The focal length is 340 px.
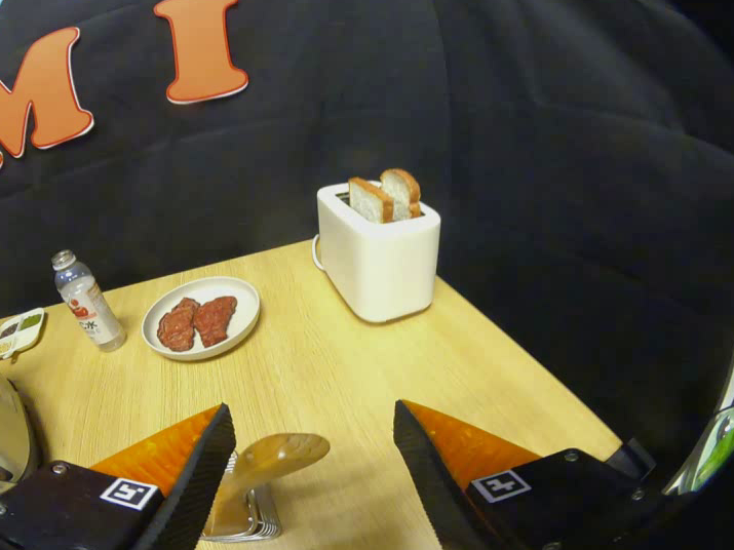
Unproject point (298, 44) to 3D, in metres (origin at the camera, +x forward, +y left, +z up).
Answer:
(0.494, 0.110, 0.524)

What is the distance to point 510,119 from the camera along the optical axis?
594 mm

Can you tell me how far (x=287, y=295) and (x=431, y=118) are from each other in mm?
583

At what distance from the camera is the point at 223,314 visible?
465mm

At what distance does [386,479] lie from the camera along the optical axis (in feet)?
0.809

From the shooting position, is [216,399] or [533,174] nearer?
[216,399]

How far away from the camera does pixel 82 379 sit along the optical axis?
0.336 meters

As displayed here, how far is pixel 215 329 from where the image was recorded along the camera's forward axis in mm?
434

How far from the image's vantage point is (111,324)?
0.398 metres

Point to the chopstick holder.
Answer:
(247, 519)

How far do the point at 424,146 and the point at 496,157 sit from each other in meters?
0.180

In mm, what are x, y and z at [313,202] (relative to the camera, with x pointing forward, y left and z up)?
(702, 115, 181)

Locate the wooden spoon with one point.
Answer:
[271,463]

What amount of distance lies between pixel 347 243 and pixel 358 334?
0.451 ft

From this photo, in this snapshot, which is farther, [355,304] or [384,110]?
[384,110]

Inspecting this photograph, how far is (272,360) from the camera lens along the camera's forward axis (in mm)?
396

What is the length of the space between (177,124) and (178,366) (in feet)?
1.619

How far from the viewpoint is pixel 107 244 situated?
0.535 m

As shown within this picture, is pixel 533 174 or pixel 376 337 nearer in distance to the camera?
pixel 376 337
